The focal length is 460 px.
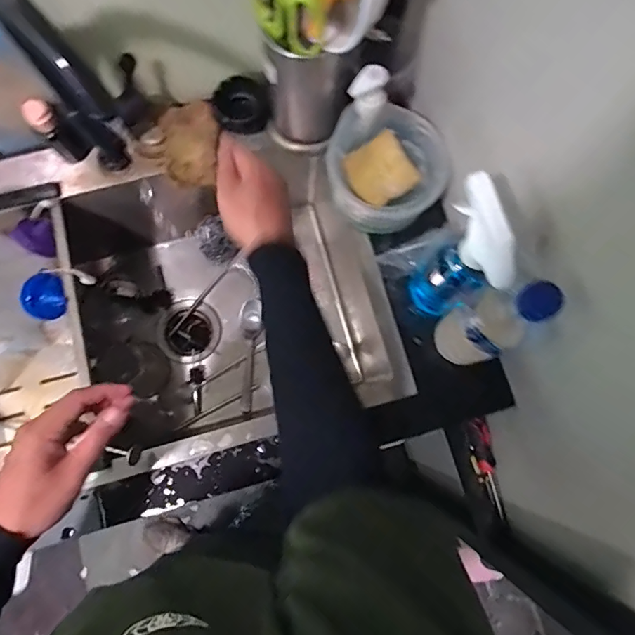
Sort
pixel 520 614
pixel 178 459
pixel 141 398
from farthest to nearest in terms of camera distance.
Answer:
pixel 520 614
pixel 141 398
pixel 178 459

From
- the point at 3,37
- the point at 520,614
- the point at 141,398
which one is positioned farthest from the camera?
the point at 520,614

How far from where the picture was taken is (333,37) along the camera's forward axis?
470 millimetres

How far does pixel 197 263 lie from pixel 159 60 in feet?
1.068

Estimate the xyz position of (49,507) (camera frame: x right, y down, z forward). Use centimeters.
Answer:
(-22.3, 15.8, 38.3)

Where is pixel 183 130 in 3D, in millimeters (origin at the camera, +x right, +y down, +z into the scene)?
(-179, -251, 614)

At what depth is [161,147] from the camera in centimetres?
61.8

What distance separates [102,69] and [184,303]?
14.61 inches

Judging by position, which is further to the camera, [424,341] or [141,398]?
[141,398]

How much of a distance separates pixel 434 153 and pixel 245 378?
0.453 meters

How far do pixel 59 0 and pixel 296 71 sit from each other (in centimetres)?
24.6

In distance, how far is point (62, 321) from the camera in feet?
2.094

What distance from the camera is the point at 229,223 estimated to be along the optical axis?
46.1cm

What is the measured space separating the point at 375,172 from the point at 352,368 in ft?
1.083

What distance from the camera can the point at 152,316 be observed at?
2.645ft

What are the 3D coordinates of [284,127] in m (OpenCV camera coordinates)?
(-0.044, -0.255, 0.616)

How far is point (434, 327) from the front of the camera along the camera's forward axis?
0.582m

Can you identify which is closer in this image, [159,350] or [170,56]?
[170,56]

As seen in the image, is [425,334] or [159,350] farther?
[159,350]

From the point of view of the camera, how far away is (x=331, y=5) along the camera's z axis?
460mm

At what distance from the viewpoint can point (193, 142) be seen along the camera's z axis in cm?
61.8

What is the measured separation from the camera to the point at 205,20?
0.562 metres

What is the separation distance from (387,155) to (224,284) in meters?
0.377
